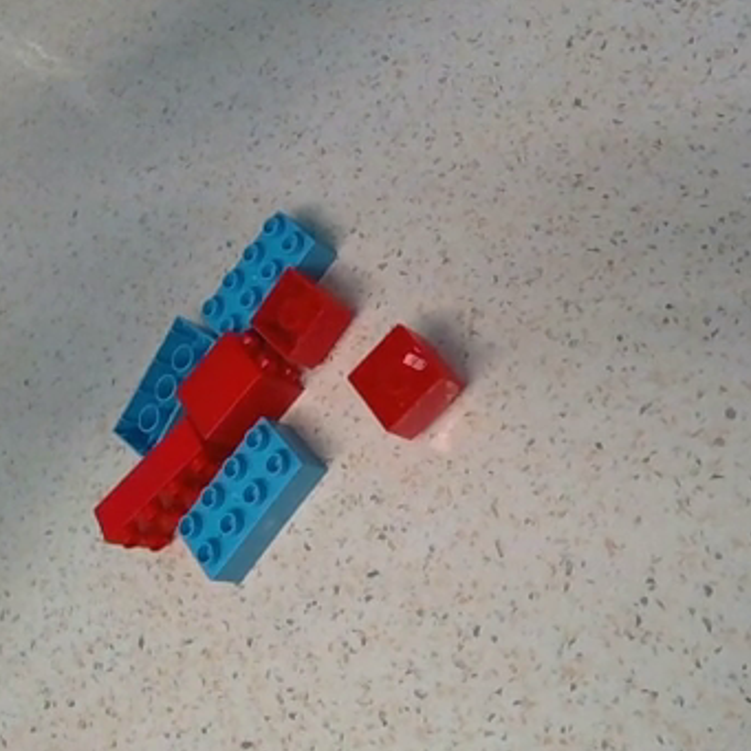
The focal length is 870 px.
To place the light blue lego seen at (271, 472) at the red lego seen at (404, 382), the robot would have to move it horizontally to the right in the image.
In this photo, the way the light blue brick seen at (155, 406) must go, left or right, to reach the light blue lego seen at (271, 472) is right.
